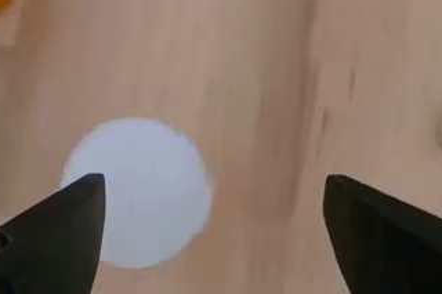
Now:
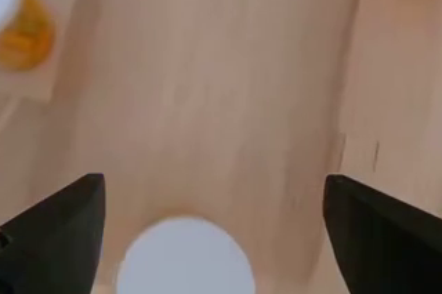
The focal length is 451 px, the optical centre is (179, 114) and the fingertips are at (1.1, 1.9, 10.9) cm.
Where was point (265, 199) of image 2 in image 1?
[239, 132]
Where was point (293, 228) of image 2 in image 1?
[269, 160]
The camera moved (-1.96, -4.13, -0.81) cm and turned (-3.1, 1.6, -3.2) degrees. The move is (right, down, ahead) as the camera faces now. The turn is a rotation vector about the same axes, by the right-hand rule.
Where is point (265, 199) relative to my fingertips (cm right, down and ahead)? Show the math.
Match in image 1: (239, 132)
Lens distortion: small
With the camera's turn undone = (239, 132) rotated by (3.1, -1.6, 3.2) degrees = (226, 111)
Parallax in y = 111 - 199 = -88 px
Pixels from centre = 111 - 114 = -3 px
Depth = (focal length * move down - pixels from centre * move ahead) / parallax = (451 * (-4.13) - (-3) * (-0.81)) / (-88) = (-1862.63 - 2.43) / (-88) = -1865.06 / (-88) = 21.2 cm
Right of the camera = (x - centre x) * depth / focal length = (265 - 179) * 21.2 / 451 = 4.0 cm
Down from the camera = (y - centre y) * depth / focal length = (199 - 114) * 21.2 / 451 = 4.0 cm
Offset = (right, down, depth) - fingertips = (4.0, 4.0, 21.2) - (1.1, 1.9, 10.9) = (2.9, 2.1, 10.3) cm
Would the fingertips close on that exact spot? no
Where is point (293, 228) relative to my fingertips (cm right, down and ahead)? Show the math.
Match in image 1: (269, 160)
Lens distortion: small
With the camera's turn undone = (269, 160) rotated by (3.1, -1.6, 3.2) degrees = (254, 140)
Parallax in y = 140 - 228 = -88 px
Pixels from centre = 140 - 114 = 26 px
Depth = (focal length * move down - pixels from centre * move ahead) / parallax = (451 * (-4.13) - 26 * (-0.81)) / (-88) = (-1862.63 - (-21.06)) / (-88) = -1841.57 / (-88) = 20.9 cm
Right of the camera = (x - centre x) * depth / focal length = (293 - 179) * 20.9 / 451 = 5.3 cm
Down from the camera = (y - centre y) * depth / focal length = (228 - 114) * 20.9 / 451 = 5.3 cm
Offset = (right, down, depth) - fingertips = (5.3, 5.3, 20.9) - (1.1, 1.9, 10.9) = (4.2, 3.4, 10.0) cm
Would the fingertips close on that exact spot? no
